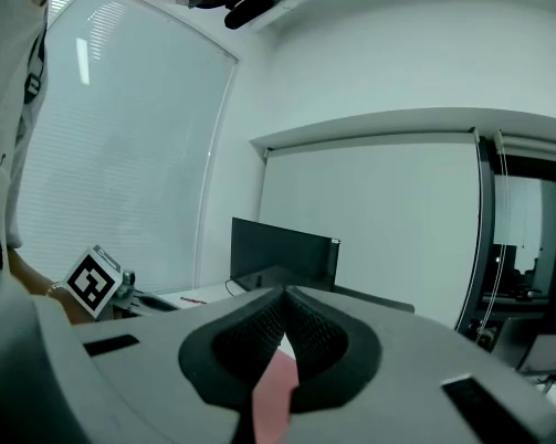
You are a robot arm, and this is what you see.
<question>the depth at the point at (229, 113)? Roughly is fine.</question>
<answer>102 centimetres.</answer>
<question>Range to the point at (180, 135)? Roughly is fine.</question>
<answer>85 centimetres.</answer>
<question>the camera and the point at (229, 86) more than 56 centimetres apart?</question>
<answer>Yes.</answer>
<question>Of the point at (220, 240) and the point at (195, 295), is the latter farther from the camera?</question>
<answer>No.</answer>
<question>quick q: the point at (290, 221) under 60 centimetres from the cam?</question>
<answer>No.</answer>
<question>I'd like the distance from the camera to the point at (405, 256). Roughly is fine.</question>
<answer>67 centimetres.</answer>
